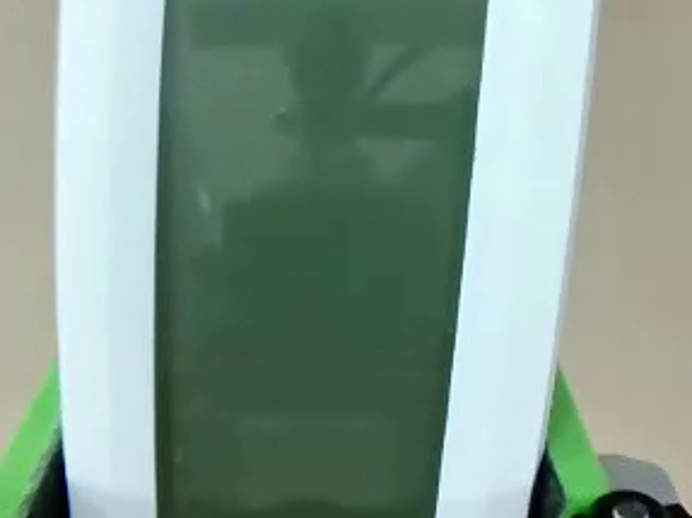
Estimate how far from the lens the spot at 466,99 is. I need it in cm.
About 10.2 centimetres.

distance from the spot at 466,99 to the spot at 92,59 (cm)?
About 4.5 centimetres.

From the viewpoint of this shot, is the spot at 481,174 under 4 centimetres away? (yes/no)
No.

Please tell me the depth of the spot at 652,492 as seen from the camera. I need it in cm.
About 11.1 centimetres.

